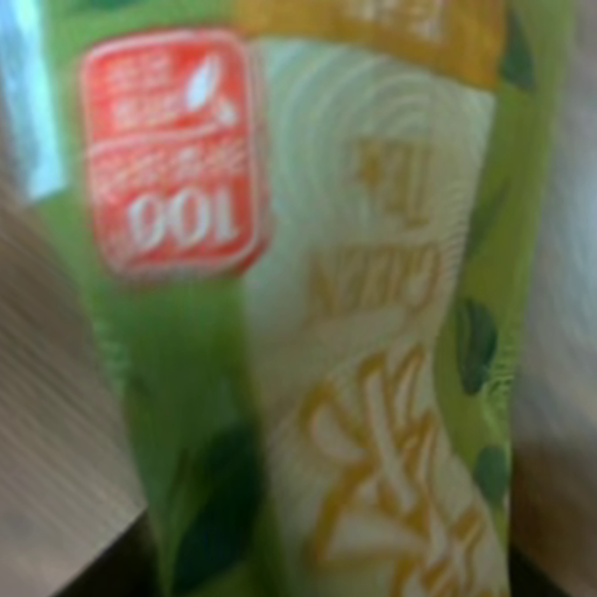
Query: Please find the distance between the packet and the gripper's fingertips.
Result: 6 centimetres
